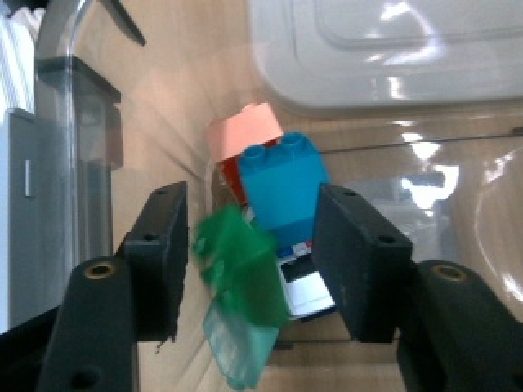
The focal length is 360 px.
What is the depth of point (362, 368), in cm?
17.9
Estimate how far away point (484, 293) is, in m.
0.062
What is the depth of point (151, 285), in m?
0.072
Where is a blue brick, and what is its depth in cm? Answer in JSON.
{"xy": [283, 175], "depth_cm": 14.3}
